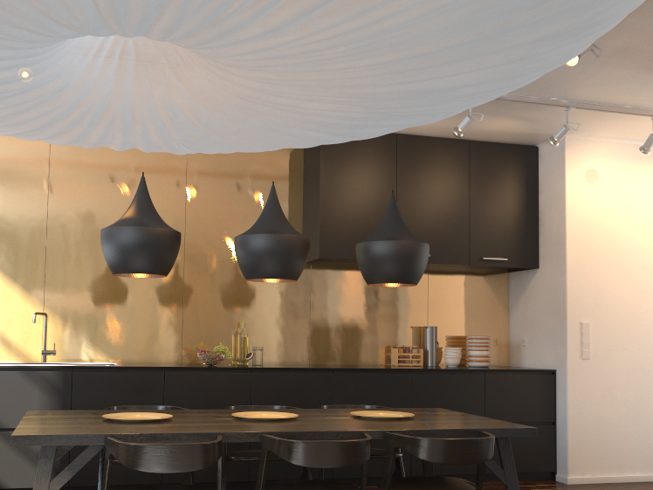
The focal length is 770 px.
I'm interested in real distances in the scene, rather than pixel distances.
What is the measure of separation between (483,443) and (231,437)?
3.72 feet

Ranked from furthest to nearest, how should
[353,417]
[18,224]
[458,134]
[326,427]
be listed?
[18,224] → [458,134] → [353,417] → [326,427]

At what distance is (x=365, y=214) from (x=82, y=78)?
5119 millimetres

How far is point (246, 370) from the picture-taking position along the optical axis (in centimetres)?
556

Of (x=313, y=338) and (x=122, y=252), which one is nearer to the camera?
(x=122, y=252)

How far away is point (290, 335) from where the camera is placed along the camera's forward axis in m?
6.39

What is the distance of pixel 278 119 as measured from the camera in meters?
1.23

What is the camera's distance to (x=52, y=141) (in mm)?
1425

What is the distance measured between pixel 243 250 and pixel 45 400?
6.84 feet

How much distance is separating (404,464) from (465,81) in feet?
16.8

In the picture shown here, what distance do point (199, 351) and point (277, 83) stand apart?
4.80m

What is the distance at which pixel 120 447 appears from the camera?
3.06 meters

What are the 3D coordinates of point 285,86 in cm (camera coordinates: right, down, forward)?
(-6, -22, 108)

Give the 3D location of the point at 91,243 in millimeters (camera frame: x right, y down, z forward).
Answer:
(-1847, -15, 5979)

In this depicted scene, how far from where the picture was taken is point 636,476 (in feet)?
20.6

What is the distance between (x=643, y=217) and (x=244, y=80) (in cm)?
614

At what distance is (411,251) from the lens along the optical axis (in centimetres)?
419

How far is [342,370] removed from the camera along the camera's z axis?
5.79m

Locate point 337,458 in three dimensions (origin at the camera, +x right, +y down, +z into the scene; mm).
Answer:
(47, 911, 3270)

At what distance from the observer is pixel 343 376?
5766 mm

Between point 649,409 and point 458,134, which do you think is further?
point 649,409

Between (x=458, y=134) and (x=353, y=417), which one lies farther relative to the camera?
(x=458, y=134)

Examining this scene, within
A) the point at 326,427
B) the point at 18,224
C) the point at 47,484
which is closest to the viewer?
the point at 47,484
